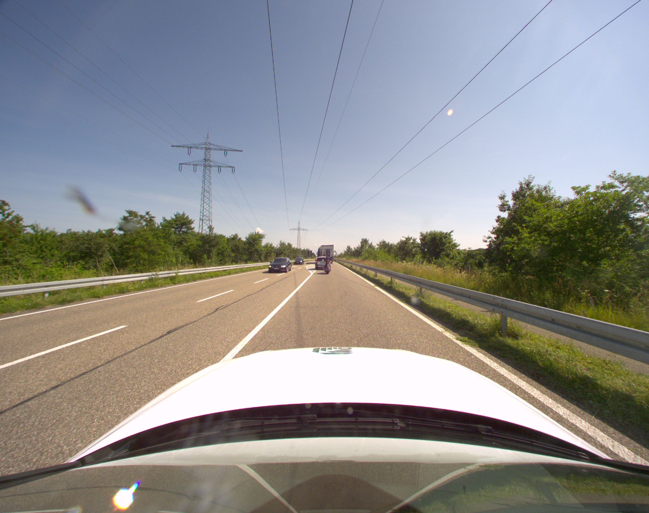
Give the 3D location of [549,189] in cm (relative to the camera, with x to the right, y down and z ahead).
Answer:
(1623, -473, 1790)

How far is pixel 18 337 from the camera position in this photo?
4.79m

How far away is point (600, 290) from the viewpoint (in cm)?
654

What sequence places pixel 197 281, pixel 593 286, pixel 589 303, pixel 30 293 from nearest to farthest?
pixel 589 303
pixel 593 286
pixel 30 293
pixel 197 281

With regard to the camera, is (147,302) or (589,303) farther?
(147,302)

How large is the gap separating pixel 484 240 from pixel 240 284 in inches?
863

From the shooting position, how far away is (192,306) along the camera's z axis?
24.7 feet

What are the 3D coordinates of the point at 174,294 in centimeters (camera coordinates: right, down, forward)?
(-638, 162, 1006)

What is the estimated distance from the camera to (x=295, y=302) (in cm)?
797

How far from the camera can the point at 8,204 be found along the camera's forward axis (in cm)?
1523

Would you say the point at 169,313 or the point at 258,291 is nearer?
the point at 169,313

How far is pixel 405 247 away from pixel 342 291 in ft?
128

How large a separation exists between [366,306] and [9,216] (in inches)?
1060

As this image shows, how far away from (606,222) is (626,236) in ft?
4.06

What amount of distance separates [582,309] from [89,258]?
27333 millimetres

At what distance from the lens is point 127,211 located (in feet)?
68.9

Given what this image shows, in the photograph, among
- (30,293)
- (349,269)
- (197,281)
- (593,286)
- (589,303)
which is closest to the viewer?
(589,303)

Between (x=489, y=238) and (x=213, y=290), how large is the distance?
23.4m

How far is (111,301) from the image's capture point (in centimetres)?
868

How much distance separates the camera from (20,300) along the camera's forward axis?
744 centimetres

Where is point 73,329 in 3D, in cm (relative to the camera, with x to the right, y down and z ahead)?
(-553, 159, 526)

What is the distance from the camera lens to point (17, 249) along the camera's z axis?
19.1 meters

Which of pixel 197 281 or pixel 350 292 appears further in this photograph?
pixel 197 281
